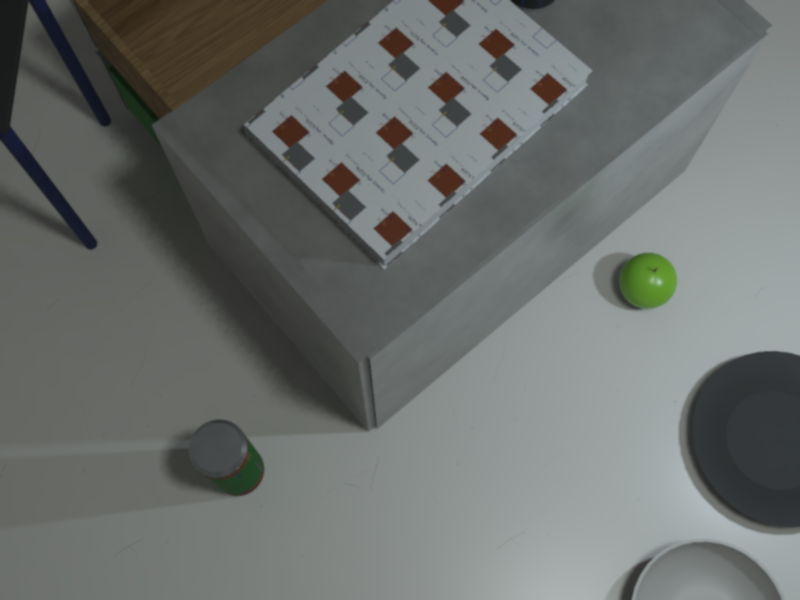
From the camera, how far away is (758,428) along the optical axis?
1.049m

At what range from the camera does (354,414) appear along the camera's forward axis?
3.455ft

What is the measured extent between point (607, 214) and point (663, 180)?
116 millimetres

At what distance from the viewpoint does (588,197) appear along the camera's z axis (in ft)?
2.934

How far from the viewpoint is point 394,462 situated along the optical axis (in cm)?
104.1

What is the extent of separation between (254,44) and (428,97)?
27.2cm

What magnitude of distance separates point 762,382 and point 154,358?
0.645 metres

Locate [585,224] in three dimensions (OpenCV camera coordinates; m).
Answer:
(0.181, -0.074, 0.981)

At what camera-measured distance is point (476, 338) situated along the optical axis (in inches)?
41.23

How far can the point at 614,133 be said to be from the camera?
857mm

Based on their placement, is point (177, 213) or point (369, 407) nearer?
point (369, 407)

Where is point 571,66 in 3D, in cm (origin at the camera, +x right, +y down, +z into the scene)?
(14.5, -19.7, 85.1)

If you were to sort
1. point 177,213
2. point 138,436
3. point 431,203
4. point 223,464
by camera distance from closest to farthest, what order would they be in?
point 431,203 → point 223,464 → point 138,436 → point 177,213

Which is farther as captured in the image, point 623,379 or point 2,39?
point 623,379

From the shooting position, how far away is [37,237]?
3.681 feet

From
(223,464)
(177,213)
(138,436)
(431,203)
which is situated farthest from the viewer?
(177,213)

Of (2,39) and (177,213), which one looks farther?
(177,213)

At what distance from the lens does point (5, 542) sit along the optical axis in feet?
3.331

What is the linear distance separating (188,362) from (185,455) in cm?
10.0

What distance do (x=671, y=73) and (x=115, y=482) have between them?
0.673 metres

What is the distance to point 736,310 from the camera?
1.095 m

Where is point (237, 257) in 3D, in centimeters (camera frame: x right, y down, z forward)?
(-15.9, -4.1, 98.2)

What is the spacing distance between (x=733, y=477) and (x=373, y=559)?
376mm
